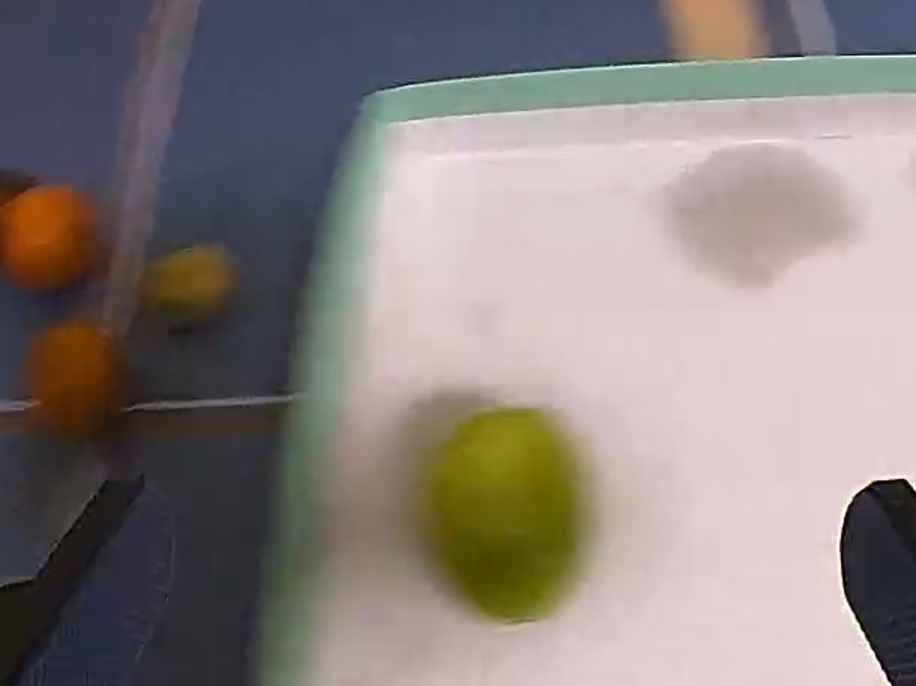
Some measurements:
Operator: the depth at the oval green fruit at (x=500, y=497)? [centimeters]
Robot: 19.3 centimeters.
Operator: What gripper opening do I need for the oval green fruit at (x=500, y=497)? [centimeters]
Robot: 3.5 centimeters.
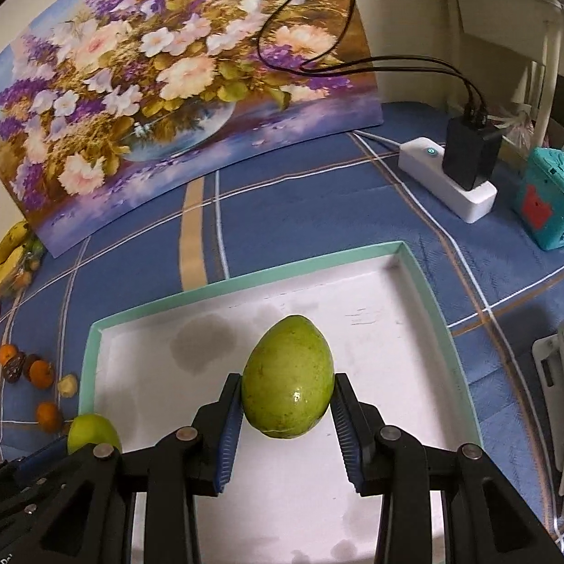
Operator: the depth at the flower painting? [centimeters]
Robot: 23.6 centimeters.
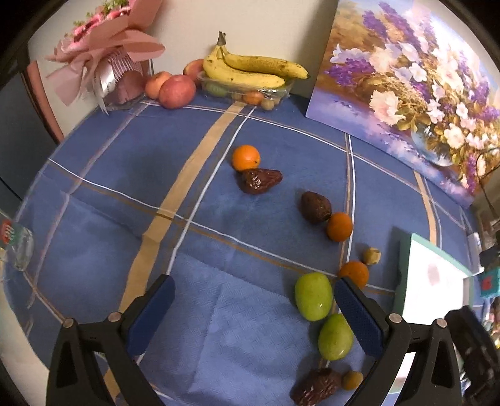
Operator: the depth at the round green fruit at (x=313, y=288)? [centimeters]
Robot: 17.0 centimeters.
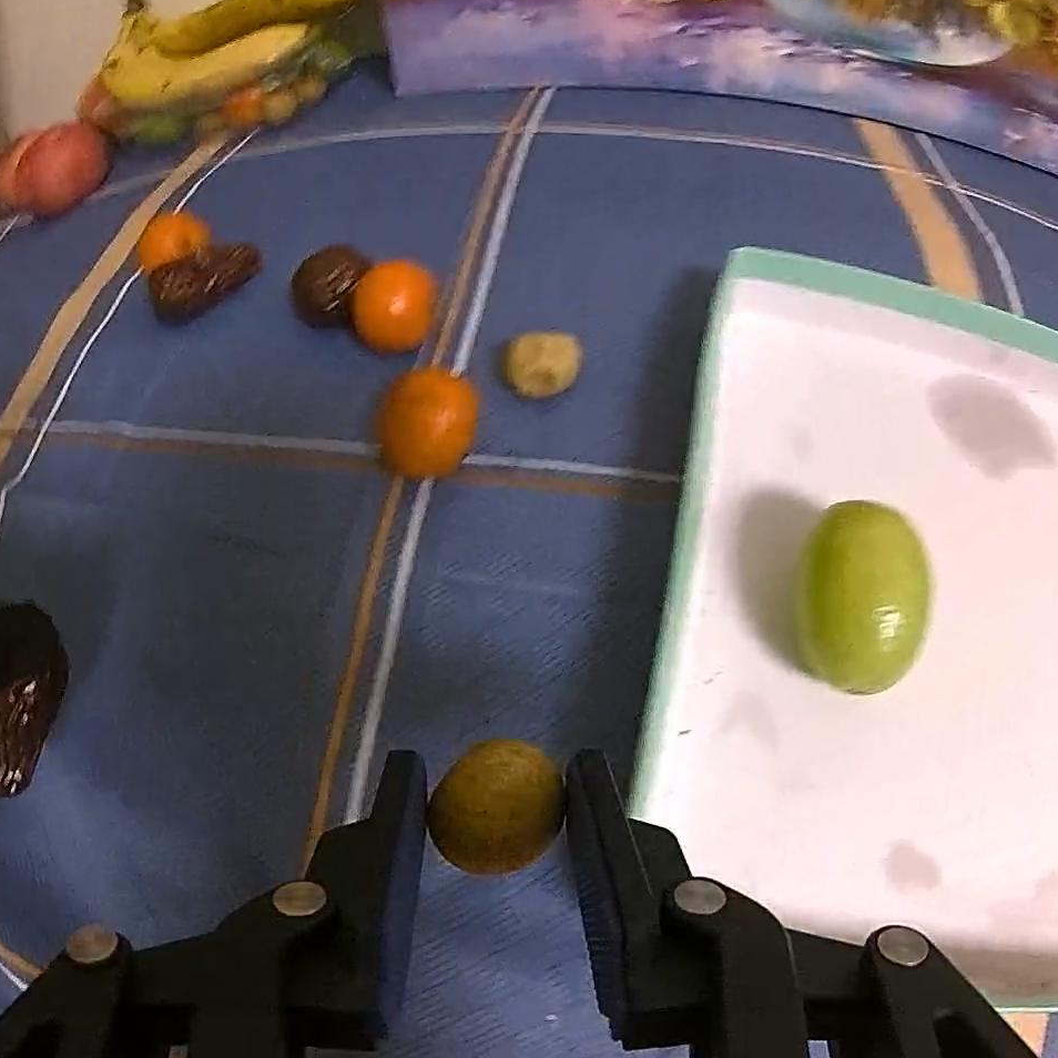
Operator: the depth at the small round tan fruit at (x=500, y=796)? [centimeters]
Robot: 11.3 centimeters.
